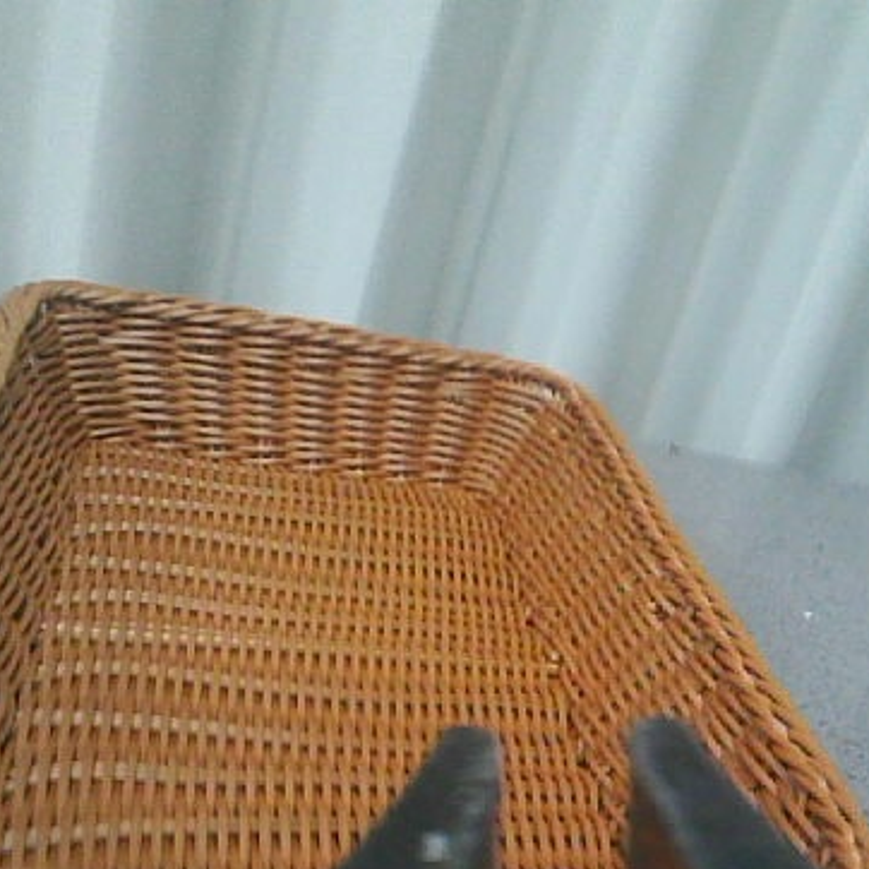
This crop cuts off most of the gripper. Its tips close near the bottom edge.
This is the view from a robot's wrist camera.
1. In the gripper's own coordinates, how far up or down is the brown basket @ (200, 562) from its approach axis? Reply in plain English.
The up/down move of the end effector in its own frame that lines it up with the brown basket @ (200, 562) is 8.3 cm down.
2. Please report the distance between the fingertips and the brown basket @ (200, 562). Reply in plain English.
The gap from the gripper tips to the brown basket @ (200, 562) is around 31.8 cm.
